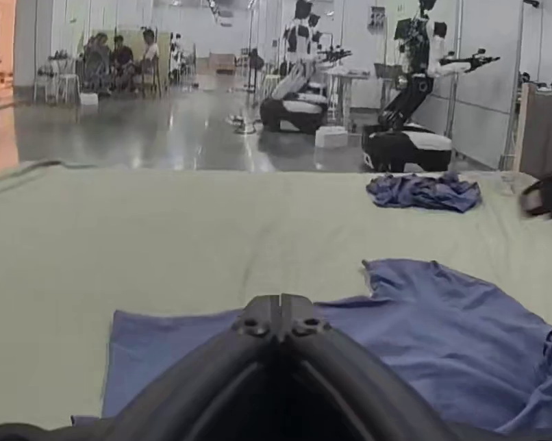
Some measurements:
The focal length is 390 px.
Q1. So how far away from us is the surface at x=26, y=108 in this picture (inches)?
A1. about 199.2 inches

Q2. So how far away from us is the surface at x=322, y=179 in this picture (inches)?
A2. about 49.5 inches

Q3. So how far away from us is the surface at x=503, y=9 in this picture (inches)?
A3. about 100.7 inches

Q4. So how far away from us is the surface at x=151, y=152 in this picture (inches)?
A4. about 134.9 inches

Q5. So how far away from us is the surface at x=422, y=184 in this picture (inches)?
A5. about 43.6 inches

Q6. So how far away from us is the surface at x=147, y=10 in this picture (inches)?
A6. about 275.5 inches

